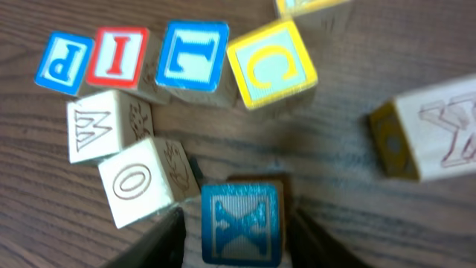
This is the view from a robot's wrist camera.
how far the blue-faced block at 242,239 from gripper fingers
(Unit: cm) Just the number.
0.9

